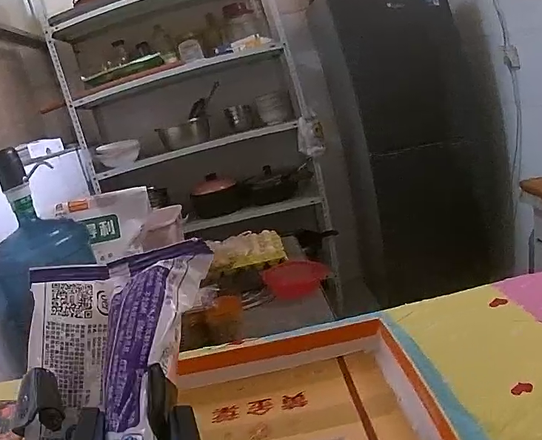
(1) Estimate depth: the point at (x=432, y=400). [meters]
Solution: 0.27 metres
(2) how far is it the point at (x=225, y=29) to the point at (x=219, y=197)
[meters]
Solution: 0.86 metres
(3) How much is the distance from the point at (x=432, y=400) to the point at (x=366, y=99) in meters?
Solution: 1.68 metres
(4) Tell me the distance from the camera to the point at (x=405, y=35). [meters]
Solution: 1.74 metres
(5) Is the separation between the point at (x=366, y=99) and the camera under 0.9 metres? Write 1 for yes and 0 for no.
Solution: 0
(6) From where this photo was taken, how far away is the point at (x=219, y=197) in meters?
Solution: 2.07 metres
(7) The point at (x=464, y=203): less than 4 metres from camera? Write 1 for yes and 0 for no.
Solution: 1
(8) Quick one: depth of the point at (x=220, y=91) in meters?
Solution: 2.23 metres
